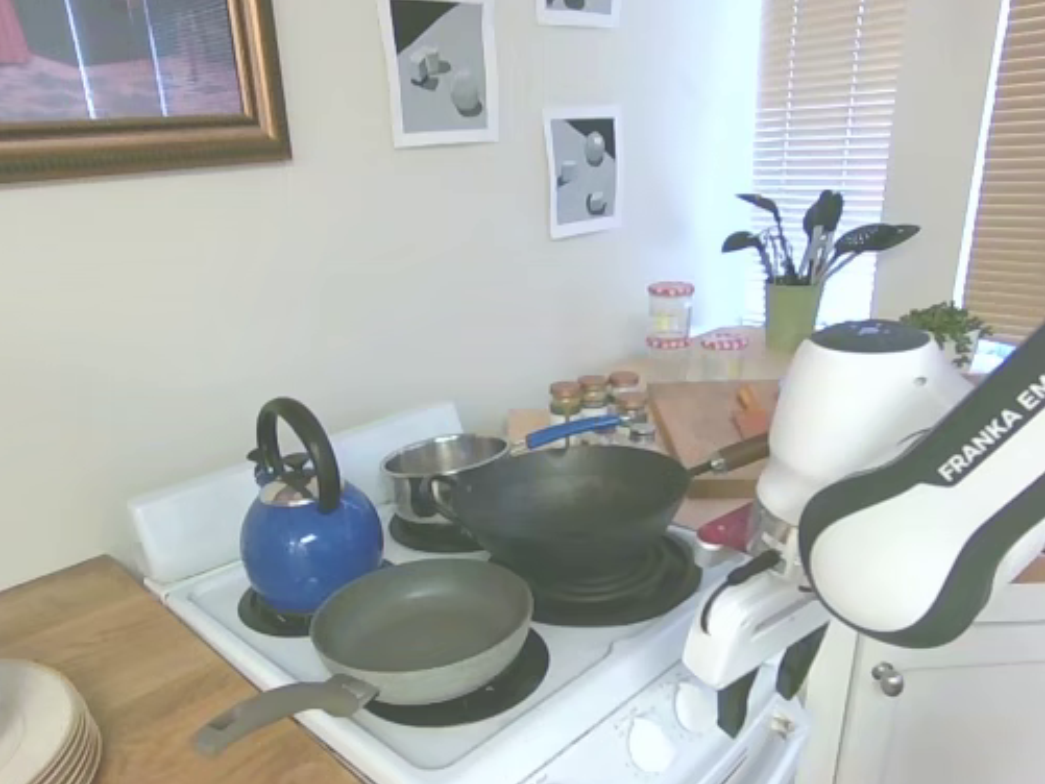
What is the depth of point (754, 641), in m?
0.590
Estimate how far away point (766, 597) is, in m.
0.569
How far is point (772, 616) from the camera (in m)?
0.593
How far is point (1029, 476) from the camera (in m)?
0.366
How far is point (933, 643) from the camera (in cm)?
43.0
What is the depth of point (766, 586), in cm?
57.5
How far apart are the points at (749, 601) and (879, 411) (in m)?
0.153
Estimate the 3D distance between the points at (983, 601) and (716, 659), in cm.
19.8
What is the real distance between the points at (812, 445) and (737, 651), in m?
0.159
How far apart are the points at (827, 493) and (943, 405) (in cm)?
9.9
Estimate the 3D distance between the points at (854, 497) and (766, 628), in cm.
19.1
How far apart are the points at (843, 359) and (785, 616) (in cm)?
20.3
